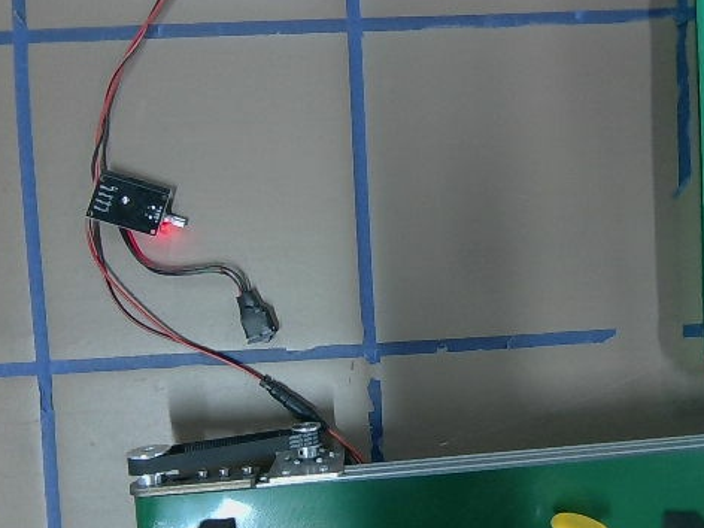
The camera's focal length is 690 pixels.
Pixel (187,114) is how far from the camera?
512 millimetres

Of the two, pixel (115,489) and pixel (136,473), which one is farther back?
Pixel (115,489)

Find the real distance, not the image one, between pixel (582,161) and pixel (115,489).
423 millimetres

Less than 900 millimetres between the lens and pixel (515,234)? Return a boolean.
True

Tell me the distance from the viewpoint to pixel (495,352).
513 millimetres

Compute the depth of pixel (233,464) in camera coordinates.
457 millimetres

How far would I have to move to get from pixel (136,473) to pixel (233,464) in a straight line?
60 millimetres

